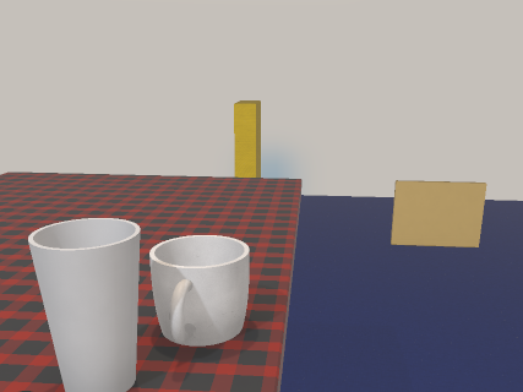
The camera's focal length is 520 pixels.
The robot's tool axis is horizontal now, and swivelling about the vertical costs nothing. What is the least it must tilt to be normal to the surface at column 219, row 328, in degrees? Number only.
9

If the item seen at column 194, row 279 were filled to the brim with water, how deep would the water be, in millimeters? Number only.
66

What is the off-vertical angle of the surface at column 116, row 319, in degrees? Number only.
5

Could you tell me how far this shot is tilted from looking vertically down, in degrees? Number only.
76

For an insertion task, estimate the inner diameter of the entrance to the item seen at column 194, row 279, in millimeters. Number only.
74

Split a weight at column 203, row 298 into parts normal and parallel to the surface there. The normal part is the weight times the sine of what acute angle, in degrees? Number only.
2

